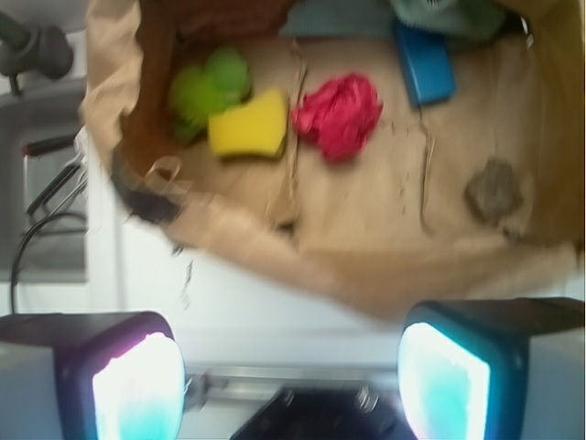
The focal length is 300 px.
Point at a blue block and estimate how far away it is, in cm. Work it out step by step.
Location: (426, 64)
Opposite edges: (402, 65), (447, 54)
Size in the image = sqrt((447 - 402)^2 + (65 - 54)^2) = 46 px
Real size ≈ 3.4 cm
Distance = focal length * real size / size in the image = 300 * 3.4 / 46 = 22.2 cm
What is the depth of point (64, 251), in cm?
27.8
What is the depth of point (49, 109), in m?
0.285
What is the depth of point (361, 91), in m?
0.203
